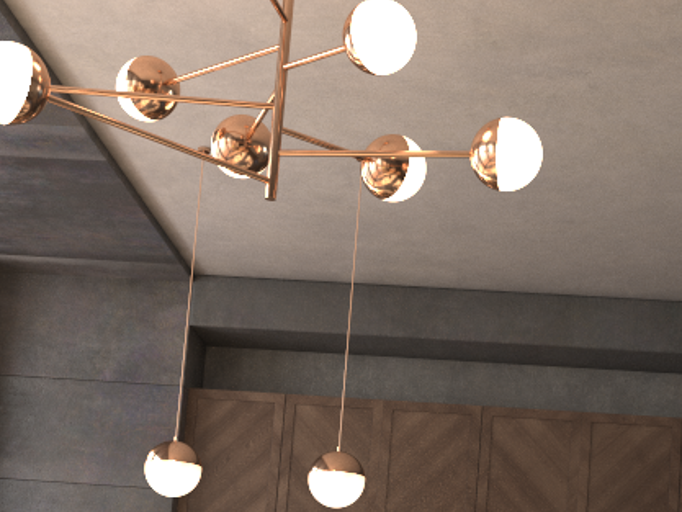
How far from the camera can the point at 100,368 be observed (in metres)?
8.32

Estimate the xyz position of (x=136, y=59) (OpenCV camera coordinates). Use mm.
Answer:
(-603, -568, 4483)

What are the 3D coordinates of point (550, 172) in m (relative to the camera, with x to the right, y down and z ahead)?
(0.92, -0.36, 6.43)

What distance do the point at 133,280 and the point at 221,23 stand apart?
10.9 ft

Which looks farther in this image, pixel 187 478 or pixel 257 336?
pixel 257 336

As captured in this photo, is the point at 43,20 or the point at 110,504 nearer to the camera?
the point at 43,20

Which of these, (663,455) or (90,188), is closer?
(90,188)

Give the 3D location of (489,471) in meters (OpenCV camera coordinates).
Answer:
(0.84, 1.20, 8.05)

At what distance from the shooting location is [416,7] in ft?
16.7

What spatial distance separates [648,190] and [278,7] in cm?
290

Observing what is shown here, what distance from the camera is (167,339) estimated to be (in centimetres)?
833

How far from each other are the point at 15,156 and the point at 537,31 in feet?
8.66

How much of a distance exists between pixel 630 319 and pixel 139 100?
433 centimetres

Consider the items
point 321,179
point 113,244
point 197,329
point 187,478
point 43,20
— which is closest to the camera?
point 43,20

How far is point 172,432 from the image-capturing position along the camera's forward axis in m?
8.16

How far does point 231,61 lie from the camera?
4.28 m

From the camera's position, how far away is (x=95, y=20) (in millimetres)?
5435

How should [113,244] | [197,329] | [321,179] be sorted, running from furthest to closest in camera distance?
1. [197,329]
2. [113,244]
3. [321,179]

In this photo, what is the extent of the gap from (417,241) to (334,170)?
39.1 inches

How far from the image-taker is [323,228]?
743cm

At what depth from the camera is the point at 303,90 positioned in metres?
5.85

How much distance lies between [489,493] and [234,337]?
5.79 ft

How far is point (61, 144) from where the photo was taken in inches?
256
